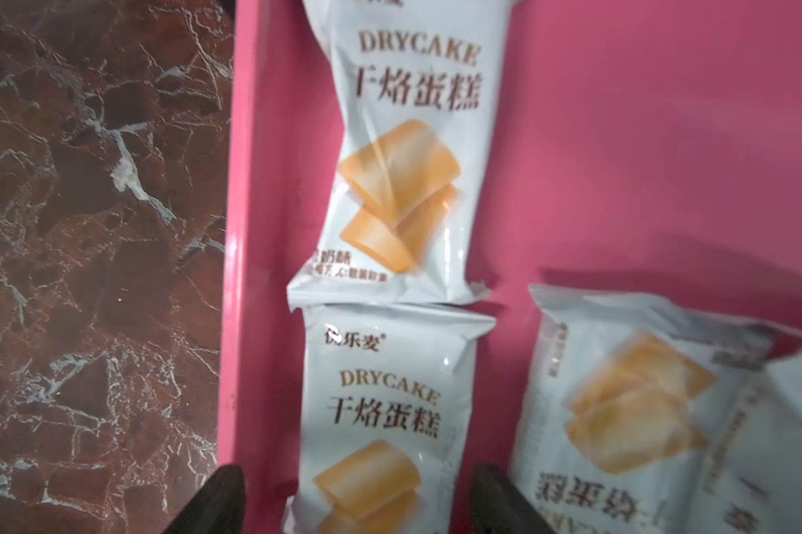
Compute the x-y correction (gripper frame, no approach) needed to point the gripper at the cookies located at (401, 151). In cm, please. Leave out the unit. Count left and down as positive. [-1.0, -7.3]
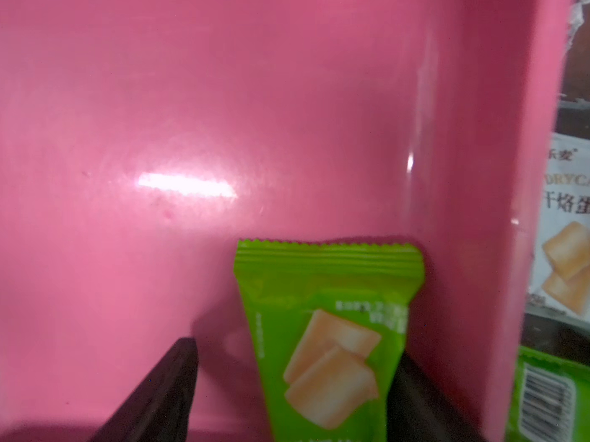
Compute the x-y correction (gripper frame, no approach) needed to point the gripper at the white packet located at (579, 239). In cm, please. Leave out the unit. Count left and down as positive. [-11.7, -2.2]
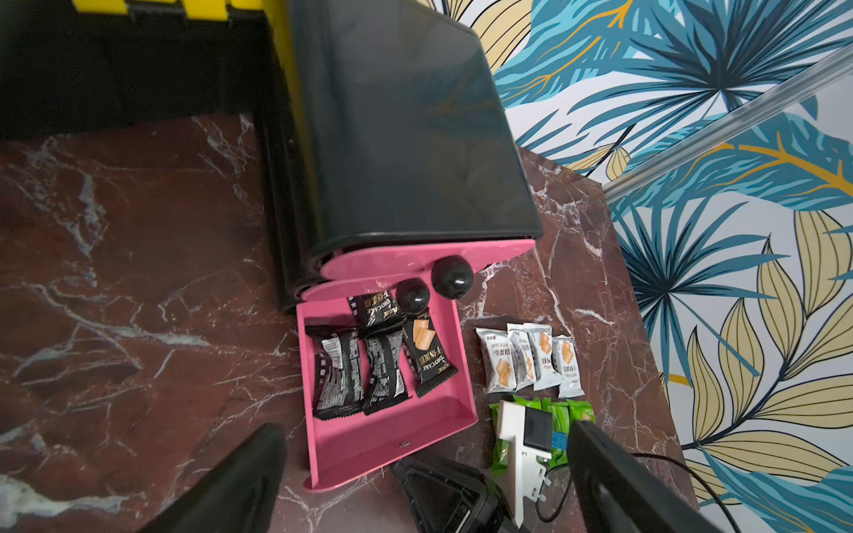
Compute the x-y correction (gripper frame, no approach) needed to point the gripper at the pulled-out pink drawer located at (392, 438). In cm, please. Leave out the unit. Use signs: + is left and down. [3.3, 19.0]
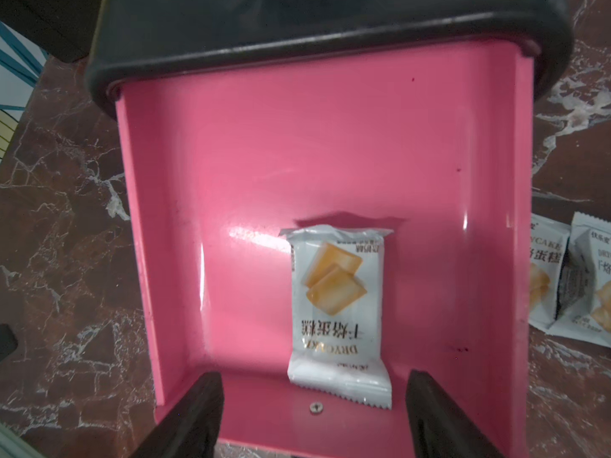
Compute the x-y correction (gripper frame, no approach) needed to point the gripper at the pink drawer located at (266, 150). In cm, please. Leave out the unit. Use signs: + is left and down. [2.6, -5.2]
